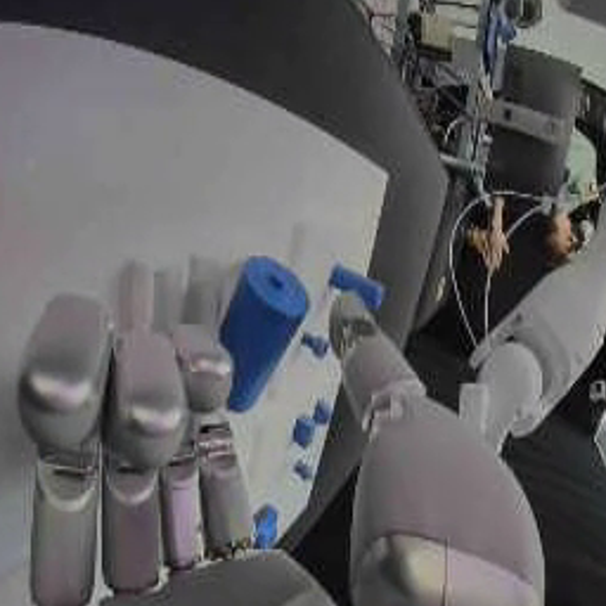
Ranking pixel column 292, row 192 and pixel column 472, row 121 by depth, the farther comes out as pixel column 472, row 121.
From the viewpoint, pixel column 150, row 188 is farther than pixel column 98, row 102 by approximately 0.027m.
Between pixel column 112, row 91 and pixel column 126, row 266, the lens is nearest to pixel column 112, row 91.
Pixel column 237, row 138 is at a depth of 0.149m.
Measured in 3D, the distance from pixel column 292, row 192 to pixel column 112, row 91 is 0.119m.
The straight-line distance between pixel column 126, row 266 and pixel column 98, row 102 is 0.052m.
